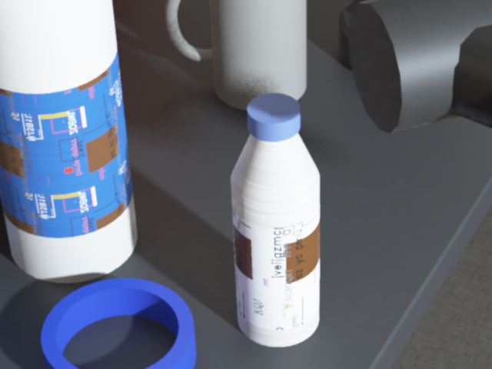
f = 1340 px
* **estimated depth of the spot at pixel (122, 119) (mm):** 863
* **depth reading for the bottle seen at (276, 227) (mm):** 786
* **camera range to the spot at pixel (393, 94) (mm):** 667
